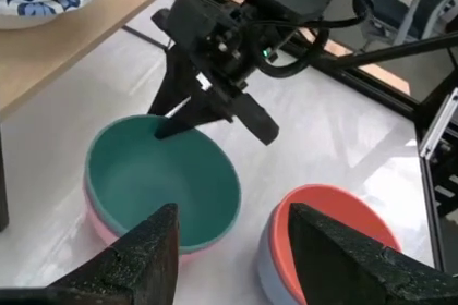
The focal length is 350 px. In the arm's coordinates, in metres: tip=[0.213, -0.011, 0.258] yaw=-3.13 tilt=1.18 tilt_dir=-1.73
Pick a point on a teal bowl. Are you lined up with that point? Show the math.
Teal bowl: pixel (165, 181)
Going straight down, the gripper lands: below the picture
Error right in the picture ≈ 0.023 m
Error up in the picture ≈ 0.184 m
Picture right, in the arm's axes = (cos(yaw), sin(yaw)) = (cos(-3.13), sin(-3.13)) = (-1.000, -0.012)
Picture up, in the arm's axes = (-sin(yaw), cos(yaw)) = (0.012, -1.000)
Move = error right × picture right + error up × picture up = 0.023 × (-1.000, -0.012) + 0.184 × (0.012, -1.000) = (-0.021, -0.184) m
Goal = tip + move = (0.213, -0.011) + (-0.021, -0.184) = (0.192, -0.195) m
Length of the move = √((-0.021)² + (-0.184)²) = 0.185 m
Lined up (within 0.02 m)? 0.185 ≥ 0.02, so no
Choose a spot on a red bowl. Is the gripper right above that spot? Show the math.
Red bowl: pixel (345, 206)
Going straight down, the gripper lands: below the picture
Error right in the picture ≈ 0.219 m
Error up in the picture ≈ 0.178 m
Picture right, in the arm's axes = (cos(yaw), sin(yaw)) = (cos(-3.13), sin(-3.13)) = (-1.000, -0.012)
Picture up, in the arm's axes = (-sin(yaw), cos(yaw)) = (0.012, -1.000)
Move = error right × picture right + error up × picture up = 0.219 × (-1.000, -0.012) + 0.178 × (0.012, -1.000) = (-0.217, -0.181) m
Goal = tip + move = (0.213, -0.011) + (-0.217, -0.181) = (-0.004, -0.192) m
Length of the move = √((-0.217)² + (-0.181)²) = 0.283 m
Lined up (within 0.02 m)? 0.283 ≥ 0.02, so no
